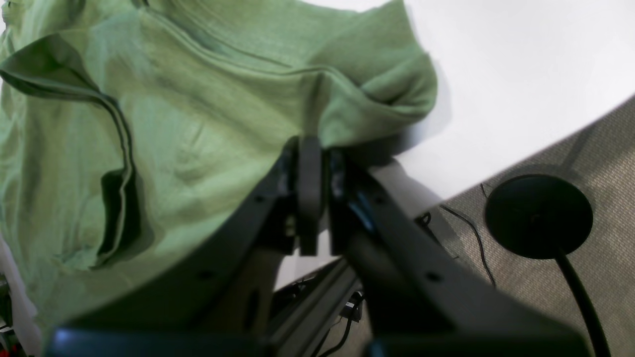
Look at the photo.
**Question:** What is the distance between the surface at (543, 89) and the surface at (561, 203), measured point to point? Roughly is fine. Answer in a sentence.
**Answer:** They're about 0.81 m apart.

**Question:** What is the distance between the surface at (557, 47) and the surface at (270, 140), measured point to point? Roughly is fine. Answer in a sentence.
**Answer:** They're about 0.11 m apart.

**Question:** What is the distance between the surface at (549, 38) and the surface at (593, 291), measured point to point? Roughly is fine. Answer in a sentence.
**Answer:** They're about 0.96 m apart.

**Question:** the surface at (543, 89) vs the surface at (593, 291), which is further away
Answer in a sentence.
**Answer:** The surface at (593, 291), it's more distant.

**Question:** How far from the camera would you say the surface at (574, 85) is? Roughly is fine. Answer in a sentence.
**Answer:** The surface at (574, 85) sits about 0.09 m away.

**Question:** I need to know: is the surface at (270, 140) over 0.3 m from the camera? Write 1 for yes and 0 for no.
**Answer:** 0

